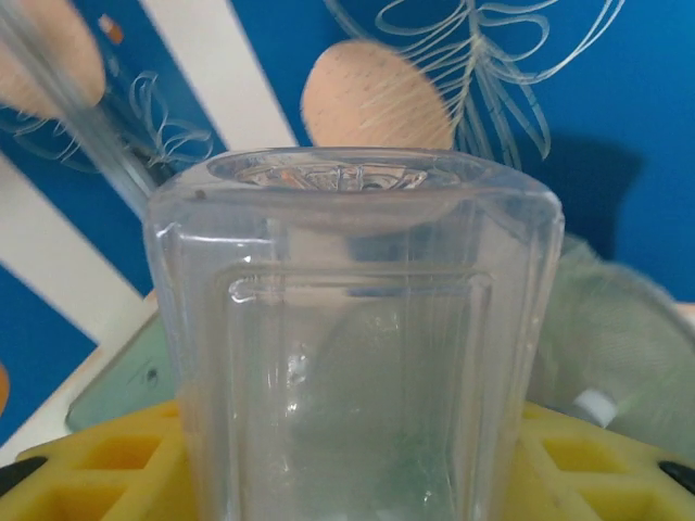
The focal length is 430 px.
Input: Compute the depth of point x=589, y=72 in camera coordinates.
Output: That's 31.8 cm.
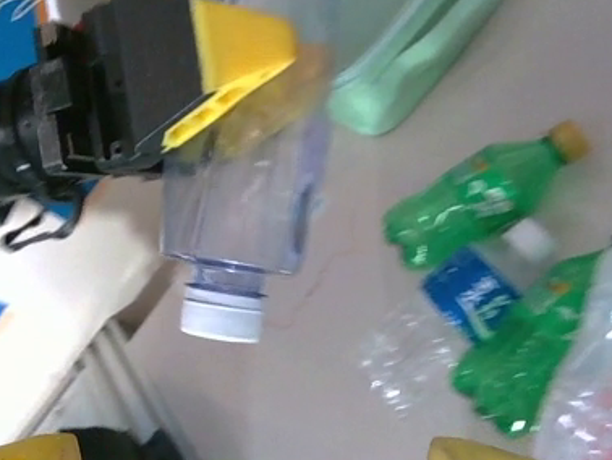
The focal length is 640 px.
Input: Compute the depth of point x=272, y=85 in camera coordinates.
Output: That's 23.8 cm.
